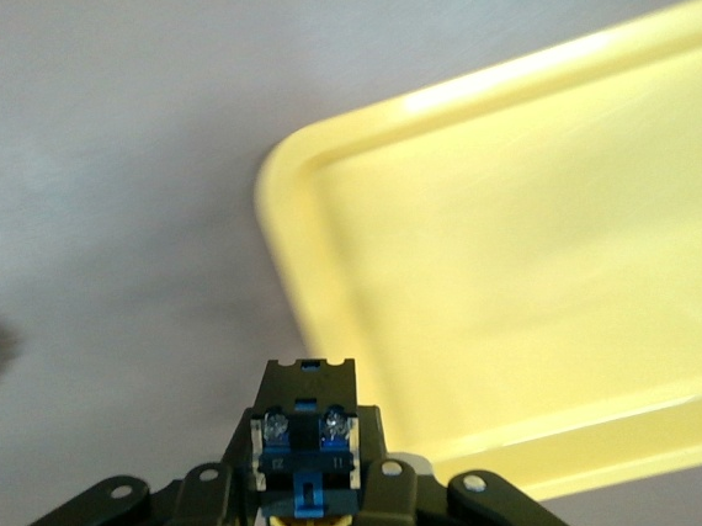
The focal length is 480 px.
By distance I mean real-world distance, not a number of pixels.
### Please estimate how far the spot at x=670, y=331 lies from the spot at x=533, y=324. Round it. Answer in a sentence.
As the crow flies, the spot at x=670, y=331 to the spot at x=533, y=324 is 9 centimeters.

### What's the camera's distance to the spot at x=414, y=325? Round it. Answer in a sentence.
The estimated depth of the spot at x=414, y=325 from the camera is 30 centimeters.

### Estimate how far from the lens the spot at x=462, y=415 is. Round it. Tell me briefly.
The spot at x=462, y=415 sits 32 centimeters from the camera.

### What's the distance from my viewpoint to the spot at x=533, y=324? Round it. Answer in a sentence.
The distance from the camera to the spot at x=533, y=324 is 30 centimeters.

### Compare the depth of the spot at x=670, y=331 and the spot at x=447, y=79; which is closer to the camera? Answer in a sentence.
In the depth comparison of the spot at x=670, y=331 and the spot at x=447, y=79, the closer one is the spot at x=447, y=79.

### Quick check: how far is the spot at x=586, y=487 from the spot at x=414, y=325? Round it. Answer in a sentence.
Measured point to point, the spot at x=586, y=487 and the spot at x=414, y=325 are 15 centimeters apart.

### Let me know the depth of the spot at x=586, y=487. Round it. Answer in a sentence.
The distance between the lens and the spot at x=586, y=487 is 30 centimeters.

